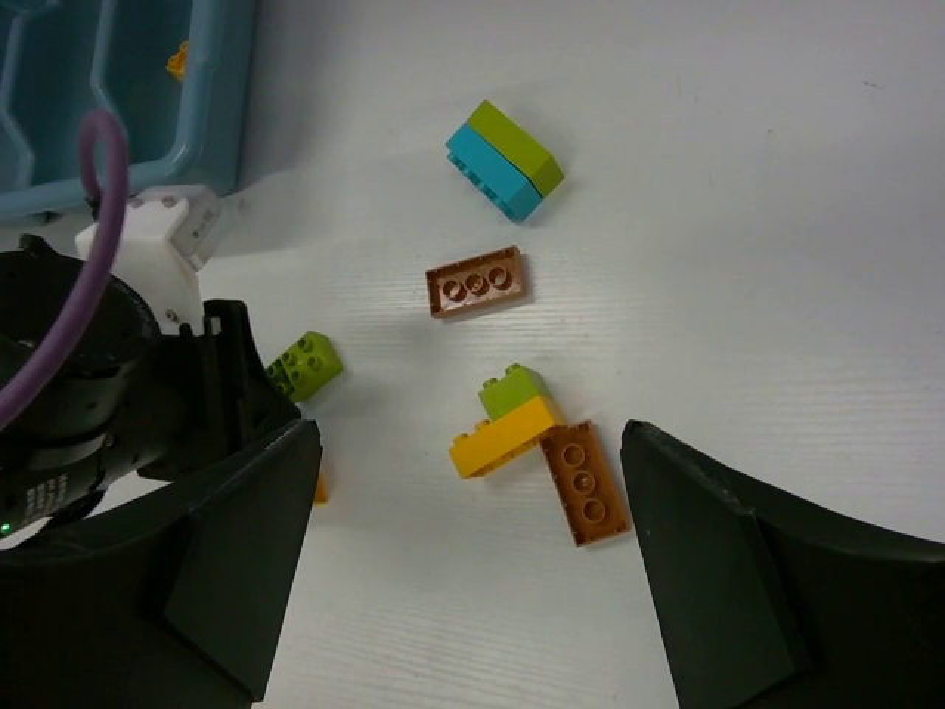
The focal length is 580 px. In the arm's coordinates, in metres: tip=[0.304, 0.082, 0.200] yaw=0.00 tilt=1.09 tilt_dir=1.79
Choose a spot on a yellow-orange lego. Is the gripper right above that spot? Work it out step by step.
Yellow-orange lego: at (496, 442)
Where the gripper would land: (602, 449)
Offset right in the picture ≈ -0.055 m
Offset up in the picture ≈ 0.004 m
Picture right, in the arm's axes = (cos(yaw), sin(yaw)) = (cos(0.00), sin(0.00)) = (1.000, 0.000)
Picture up, in the arm's axes = (-sin(yaw), cos(yaw)) = (0.000, 1.000)
Move = offset right * picture right + offset up * picture up = -0.055 * (1.000, 0.000) + 0.004 * (0.000, 1.000) = (-0.055, 0.004) m
New position = tip + move = (0.304, 0.082) + (-0.055, 0.004) = (0.249, 0.086) m
Length of the move = sqrt((-0.055)^2 + 0.004^2) = 0.055 m
Lined up (within 0.02 m)? 0.055 >= 0.02, so no
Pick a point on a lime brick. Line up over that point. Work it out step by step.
Lime brick: at (520, 148)
Where the gripper would land: (602, 449)
Offset right in the picture ≈ -0.037 m
Offset up in the picture ≈ 0.178 m
Picture right, in the arm's axes = (cos(yaw), sin(yaw)) = (cos(0.00), sin(0.00)) = (1.000, 0.000)
Picture up, in the arm's axes = (-sin(yaw), cos(yaw)) = (0.000, 1.000)
Move = offset right * picture right + offset up * picture up = -0.037 * (1.000, 0.000) + 0.178 * (0.000, 1.000) = (-0.037, 0.178) m
New position = tip + move = (0.304, 0.082) + (-0.037, 0.178) = (0.267, 0.260) m
Length of the move = sqrt((-0.037)^2 + 0.178^2) = 0.182 m
Lined up already (within 0.02 m)? 0.182 >= 0.02, so no
